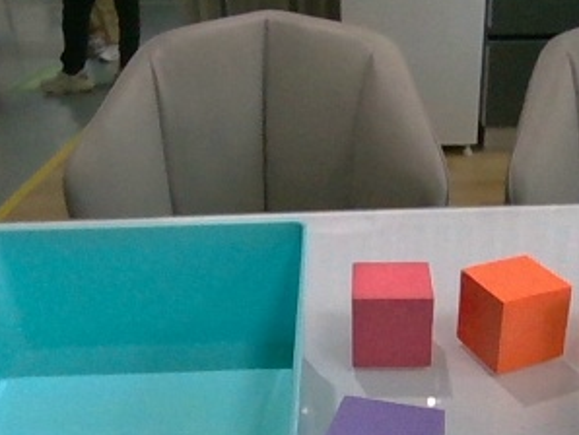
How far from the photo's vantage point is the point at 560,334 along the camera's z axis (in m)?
0.555

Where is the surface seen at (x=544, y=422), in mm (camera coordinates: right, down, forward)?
(172, 137, 497)

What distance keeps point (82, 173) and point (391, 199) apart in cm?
38.6

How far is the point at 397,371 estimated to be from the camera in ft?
1.850

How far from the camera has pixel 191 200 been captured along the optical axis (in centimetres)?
107.6

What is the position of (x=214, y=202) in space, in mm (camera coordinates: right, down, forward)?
(-99, -17, 1078)

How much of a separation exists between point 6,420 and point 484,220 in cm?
51.3

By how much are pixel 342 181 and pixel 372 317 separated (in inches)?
19.12

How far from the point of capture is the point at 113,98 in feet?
3.412

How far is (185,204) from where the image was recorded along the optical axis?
1.077m

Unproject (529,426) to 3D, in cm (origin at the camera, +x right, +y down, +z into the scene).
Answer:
(16.1, 13.9, 49.5)

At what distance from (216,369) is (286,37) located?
0.599 m

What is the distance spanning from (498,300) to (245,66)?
0.623 m

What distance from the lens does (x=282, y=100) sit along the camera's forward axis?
1.055 metres

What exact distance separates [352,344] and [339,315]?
85 millimetres

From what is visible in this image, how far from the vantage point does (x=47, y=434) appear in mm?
520

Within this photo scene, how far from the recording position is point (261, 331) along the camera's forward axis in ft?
1.964

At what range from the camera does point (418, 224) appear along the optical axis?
2.710 ft
